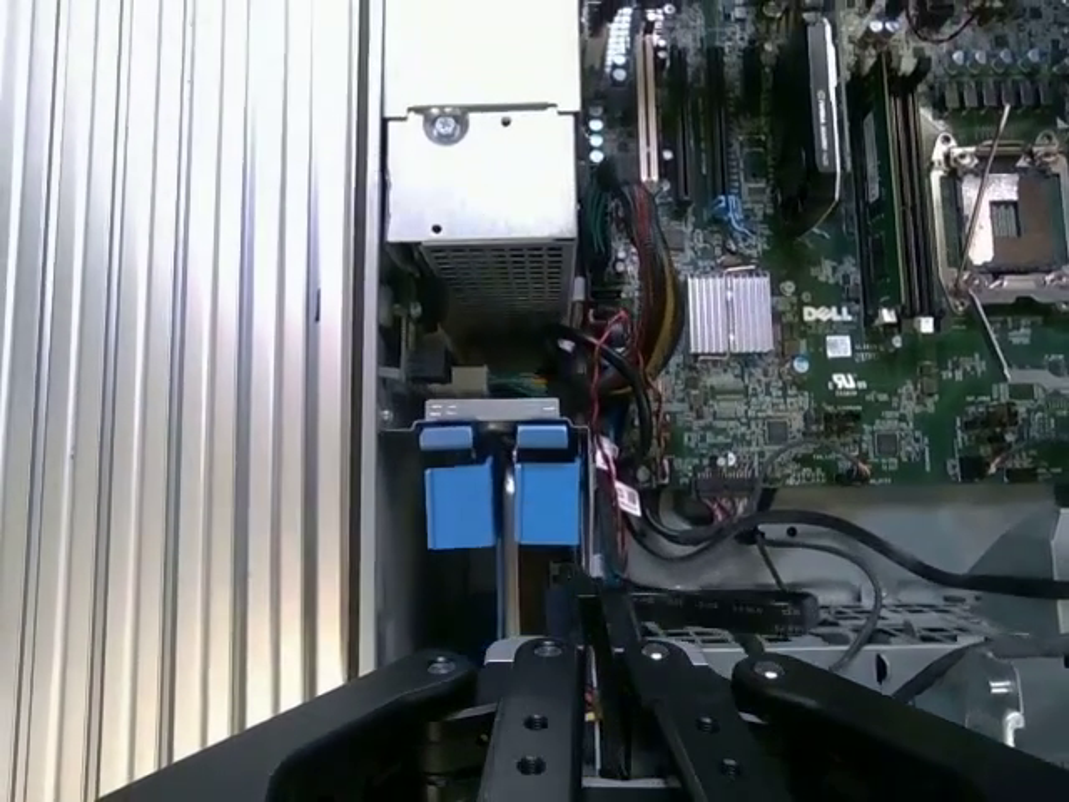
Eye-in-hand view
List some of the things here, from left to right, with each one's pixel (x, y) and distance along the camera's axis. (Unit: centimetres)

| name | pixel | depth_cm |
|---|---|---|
| black cable | [578, 338] | 28.3 |
| black cable | [603, 493] | 29.3 |
| black cable | [640, 538] | 35.1 |
| black cable | [650, 508] | 35.1 |
| black cable | [705, 538] | 33.9 |
| silver heatsink | [727, 313] | 35.2 |
| black cable | [765, 470] | 34.8 |
| black cable | [867, 630] | 26.2 |
| green motherboard | [972, 396] | 35.4 |
| black cable | [1008, 647] | 22.9 |

